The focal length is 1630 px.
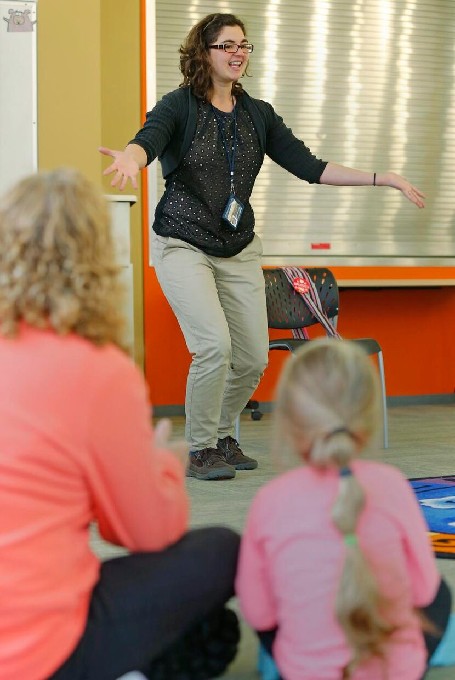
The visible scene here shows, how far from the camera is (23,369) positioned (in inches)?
74.9

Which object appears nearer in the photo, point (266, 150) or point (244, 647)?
point (244, 647)

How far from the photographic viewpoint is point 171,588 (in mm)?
2217

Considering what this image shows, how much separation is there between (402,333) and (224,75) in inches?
209

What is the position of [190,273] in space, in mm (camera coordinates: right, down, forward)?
(-128, -231, 5633)

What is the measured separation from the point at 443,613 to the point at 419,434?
223 inches

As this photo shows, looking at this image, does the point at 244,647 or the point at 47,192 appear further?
the point at 244,647

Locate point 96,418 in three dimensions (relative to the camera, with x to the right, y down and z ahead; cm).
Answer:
(-15, 9, 192)

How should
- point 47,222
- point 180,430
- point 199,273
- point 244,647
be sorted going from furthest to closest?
point 180,430 > point 199,273 > point 244,647 > point 47,222

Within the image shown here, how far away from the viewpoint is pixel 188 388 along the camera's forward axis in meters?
5.83

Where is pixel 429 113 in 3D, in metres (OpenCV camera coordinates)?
(1.30, -1.46, 10.50)

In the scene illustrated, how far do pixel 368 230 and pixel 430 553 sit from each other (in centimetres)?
822

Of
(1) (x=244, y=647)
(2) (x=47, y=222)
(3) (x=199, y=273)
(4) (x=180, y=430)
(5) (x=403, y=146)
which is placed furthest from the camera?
(5) (x=403, y=146)

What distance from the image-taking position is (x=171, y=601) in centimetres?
221

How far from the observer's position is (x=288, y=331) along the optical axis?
9885mm

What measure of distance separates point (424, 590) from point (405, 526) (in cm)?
15

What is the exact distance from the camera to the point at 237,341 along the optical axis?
6.03 m

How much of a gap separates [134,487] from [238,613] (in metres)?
1.01

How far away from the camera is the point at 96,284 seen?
1986 millimetres

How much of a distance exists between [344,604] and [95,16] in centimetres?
629

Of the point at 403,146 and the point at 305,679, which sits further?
the point at 403,146

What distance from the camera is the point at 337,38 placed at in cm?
1004

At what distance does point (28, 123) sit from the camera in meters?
7.67
